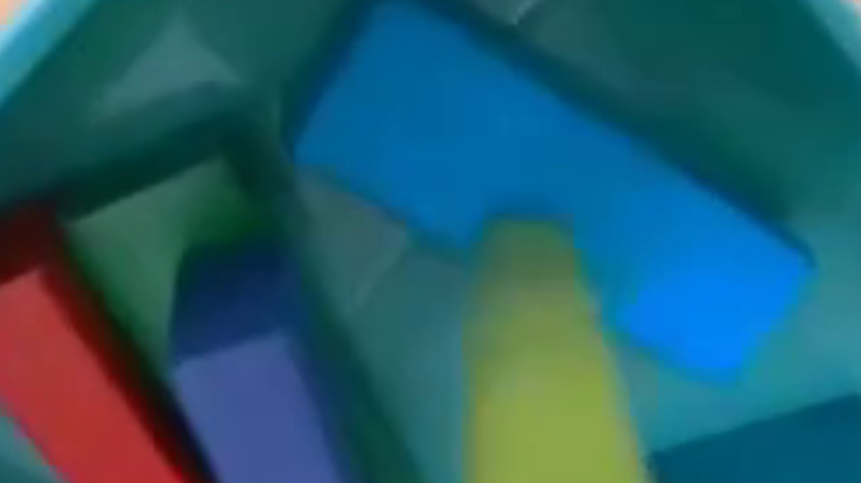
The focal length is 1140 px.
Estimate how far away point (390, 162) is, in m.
0.14
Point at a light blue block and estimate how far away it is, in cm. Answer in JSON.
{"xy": [442, 131], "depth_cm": 14.3}
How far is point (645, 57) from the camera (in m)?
0.16
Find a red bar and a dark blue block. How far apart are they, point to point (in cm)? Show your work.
Red bar: pixel (22, 320), depth: about 13.9 cm
Dark blue block: pixel (246, 379), depth: about 13.6 cm
Offset across the image: about 2.9 cm
Depth offset = 13.9 - 13.6 = 0.3 cm
Distance = sqrt(offset across the image^2 + depth offset^2) = sqrt(2.9^2 + 0.3^2) = 2.9 cm
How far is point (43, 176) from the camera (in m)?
0.15
